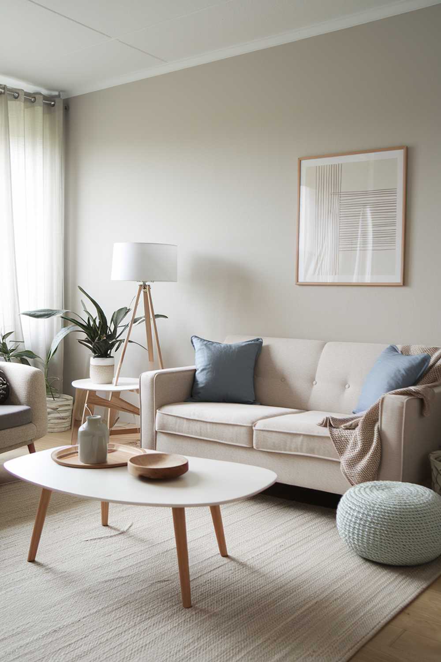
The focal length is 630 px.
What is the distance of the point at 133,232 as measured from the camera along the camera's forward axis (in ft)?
15.9

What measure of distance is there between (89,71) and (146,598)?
12.9ft

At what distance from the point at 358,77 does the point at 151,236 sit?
186 cm

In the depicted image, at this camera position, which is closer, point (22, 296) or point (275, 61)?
point (275, 61)

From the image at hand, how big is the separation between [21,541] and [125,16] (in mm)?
3024

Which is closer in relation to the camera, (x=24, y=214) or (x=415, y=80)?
(x=415, y=80)

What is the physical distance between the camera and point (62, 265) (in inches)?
206

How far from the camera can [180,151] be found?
4562mm

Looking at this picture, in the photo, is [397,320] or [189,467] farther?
[397,320]

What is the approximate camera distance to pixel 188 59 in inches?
175

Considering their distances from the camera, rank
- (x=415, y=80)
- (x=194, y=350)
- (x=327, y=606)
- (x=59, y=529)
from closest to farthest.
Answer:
(x=327, y=606)
(x=59, y=529)
(x=415, y=80)
(x=194, y=350)

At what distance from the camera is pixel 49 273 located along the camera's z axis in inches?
201

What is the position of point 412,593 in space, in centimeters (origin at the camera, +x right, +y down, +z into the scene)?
(69, 94, 224)

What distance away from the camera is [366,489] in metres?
2.57

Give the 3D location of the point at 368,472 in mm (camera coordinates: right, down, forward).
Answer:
(652, 621, 2746)

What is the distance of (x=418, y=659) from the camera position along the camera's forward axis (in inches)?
72.3

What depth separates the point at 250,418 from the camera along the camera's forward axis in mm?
3227

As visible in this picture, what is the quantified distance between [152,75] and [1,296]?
203 cm

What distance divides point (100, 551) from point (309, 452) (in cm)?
105

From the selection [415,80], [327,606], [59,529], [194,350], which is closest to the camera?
[327,606]

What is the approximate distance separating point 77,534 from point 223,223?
2.40 meters

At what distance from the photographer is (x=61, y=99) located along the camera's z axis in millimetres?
5141

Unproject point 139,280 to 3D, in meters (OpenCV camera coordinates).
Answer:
(-0.53, -0.33, 4.11)
